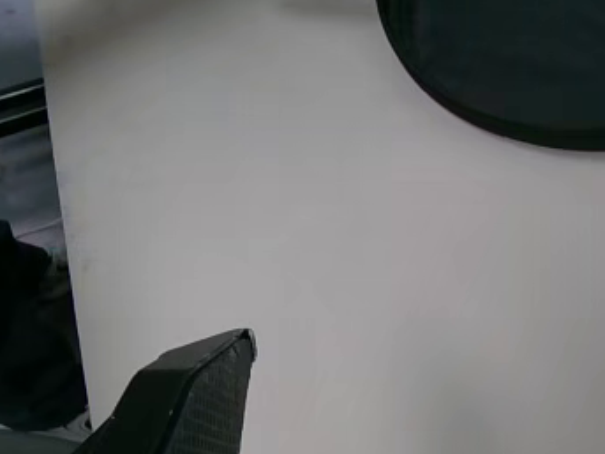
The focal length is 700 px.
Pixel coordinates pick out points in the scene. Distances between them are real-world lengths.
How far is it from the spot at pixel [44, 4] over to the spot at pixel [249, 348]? 0.37 m
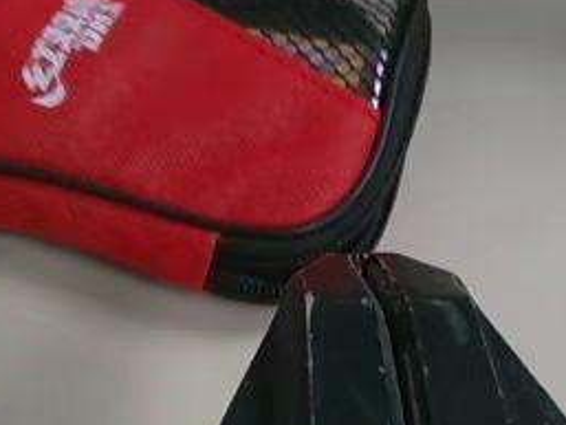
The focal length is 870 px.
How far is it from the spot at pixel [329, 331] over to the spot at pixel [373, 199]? 0.14 m
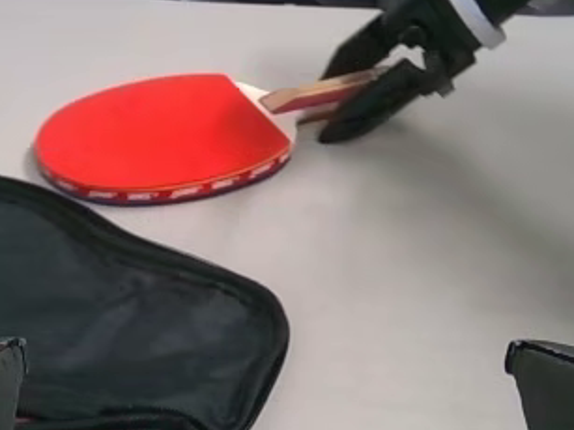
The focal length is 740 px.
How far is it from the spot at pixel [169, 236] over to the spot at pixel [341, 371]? 0.14 m
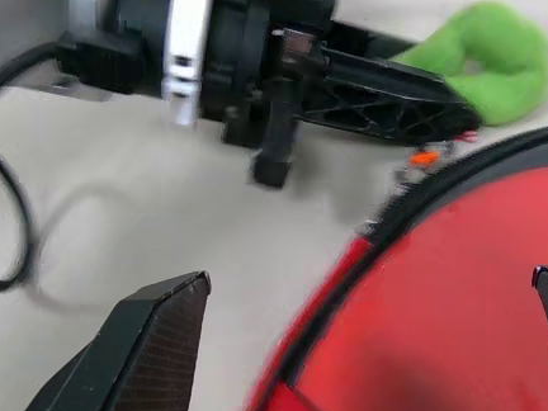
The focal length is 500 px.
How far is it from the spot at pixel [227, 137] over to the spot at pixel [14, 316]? 0.12 m
